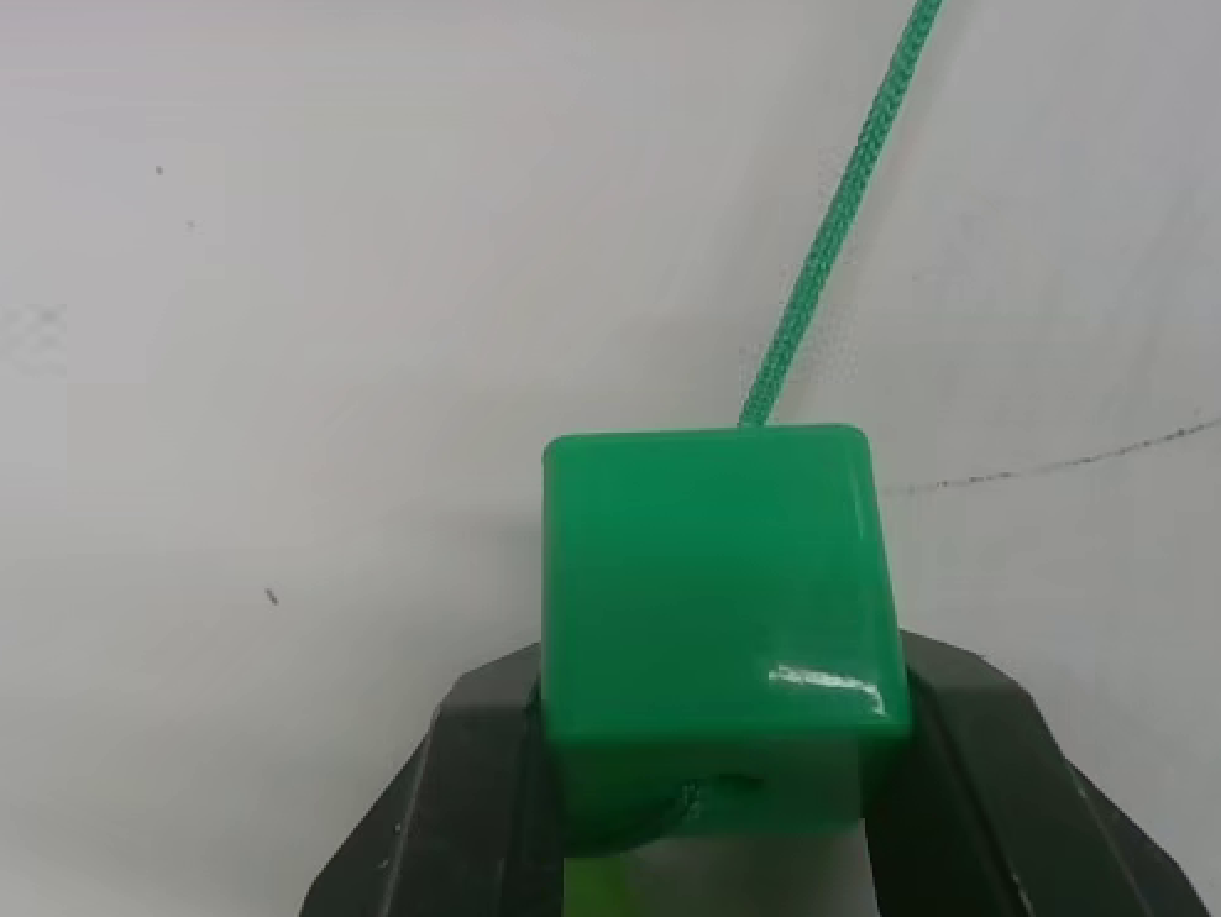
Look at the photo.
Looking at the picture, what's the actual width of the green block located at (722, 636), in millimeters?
~28 millimeters.
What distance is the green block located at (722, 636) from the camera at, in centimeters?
~7.7 centimeters.
